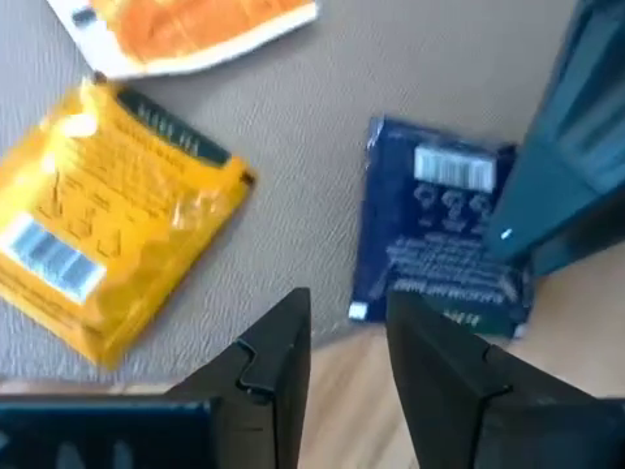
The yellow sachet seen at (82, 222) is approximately 69 mm in width.
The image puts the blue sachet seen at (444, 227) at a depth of 152 mm.
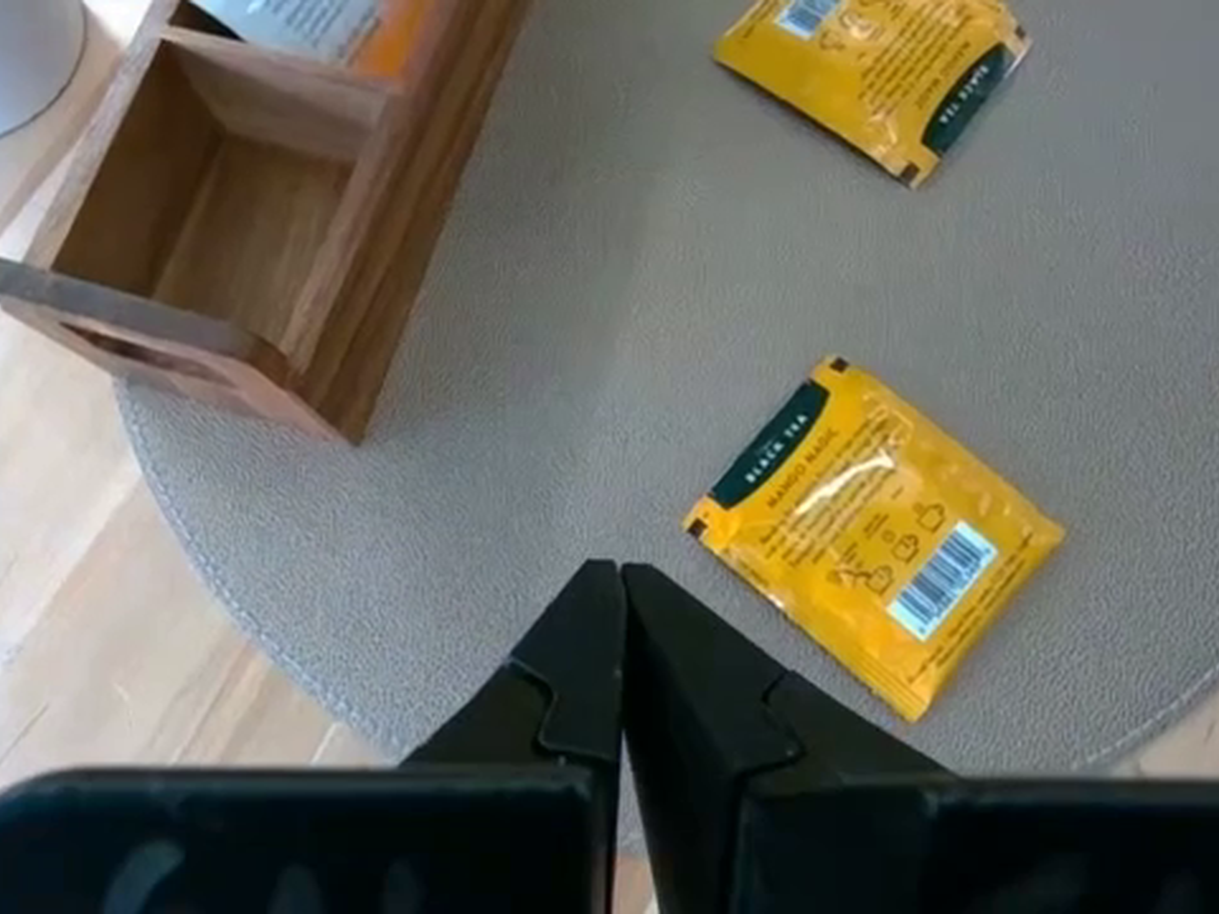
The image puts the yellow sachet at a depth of 218 mm.
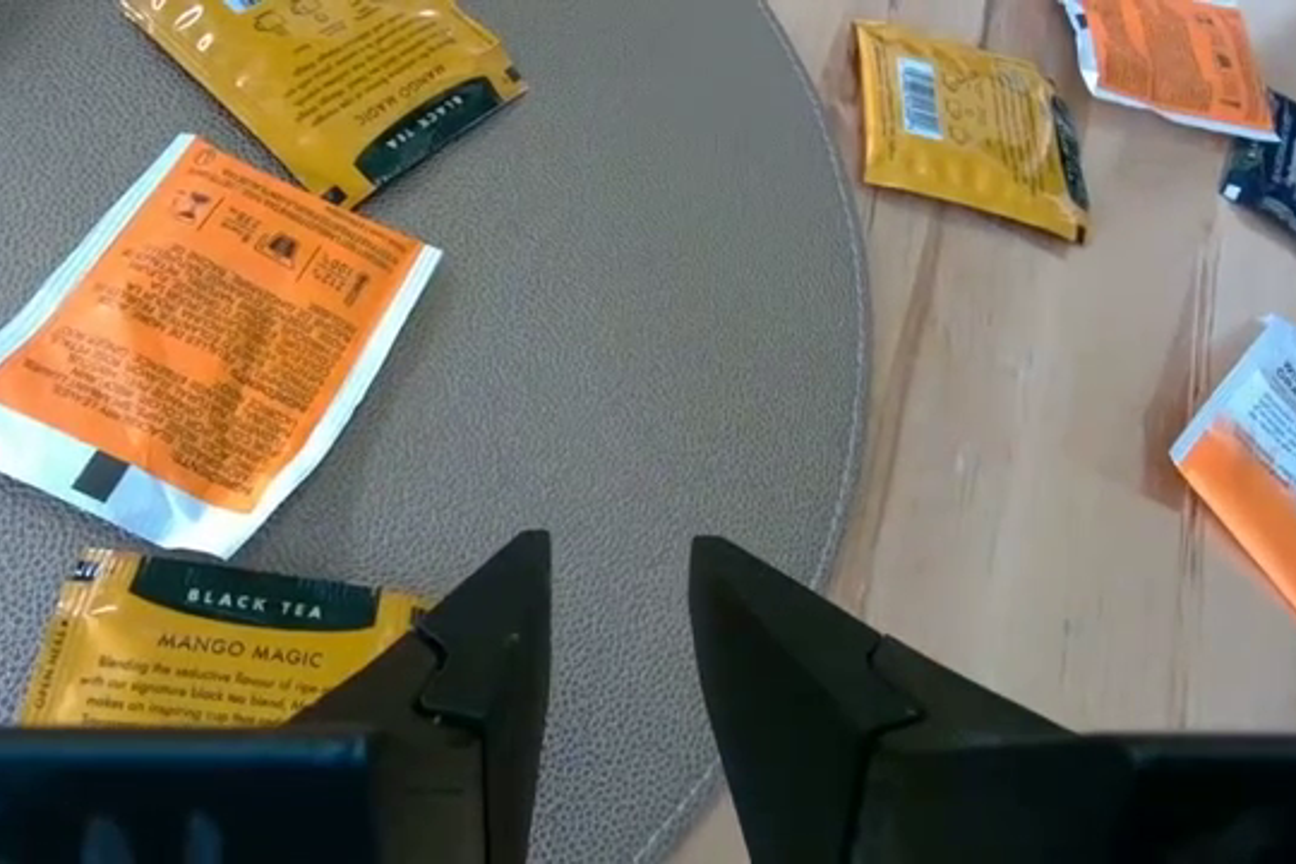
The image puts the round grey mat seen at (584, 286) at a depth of 180 mm.
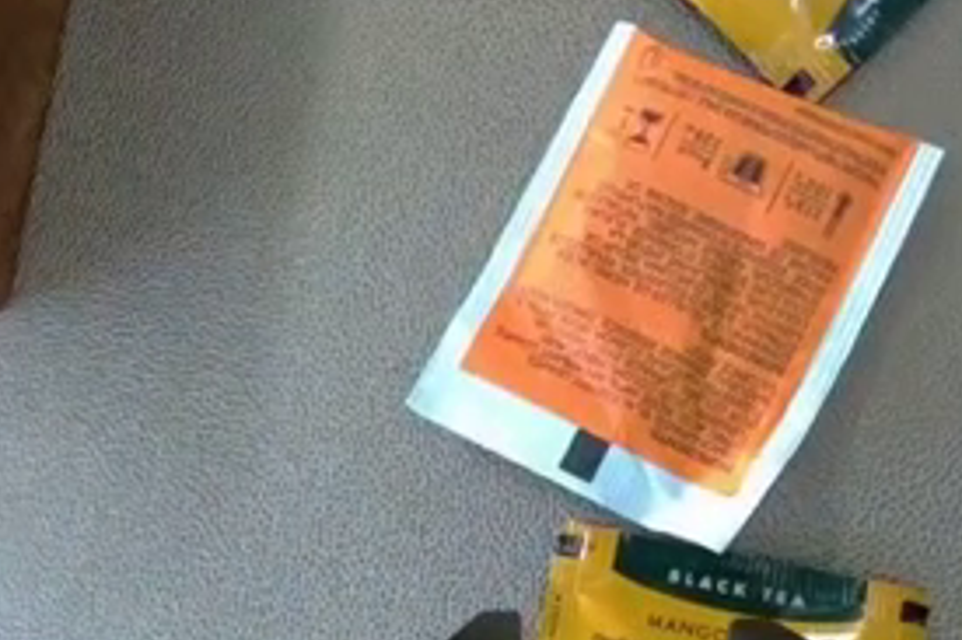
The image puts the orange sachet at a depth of 207 mm.
